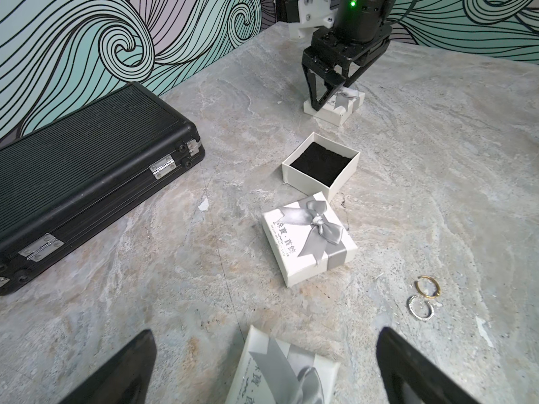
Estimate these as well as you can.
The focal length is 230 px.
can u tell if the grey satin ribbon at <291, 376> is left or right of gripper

Right.

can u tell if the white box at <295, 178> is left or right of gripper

Right.

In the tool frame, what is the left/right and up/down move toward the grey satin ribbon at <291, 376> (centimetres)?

You'd move 2 cm right and 9 cm down.

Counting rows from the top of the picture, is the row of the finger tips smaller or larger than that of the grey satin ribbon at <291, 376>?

The row number is smaller for the finger tips.

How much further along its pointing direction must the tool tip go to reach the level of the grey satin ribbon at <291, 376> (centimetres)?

That'd be 3 cm.

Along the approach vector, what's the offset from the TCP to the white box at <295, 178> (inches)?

Roughly 9 in.

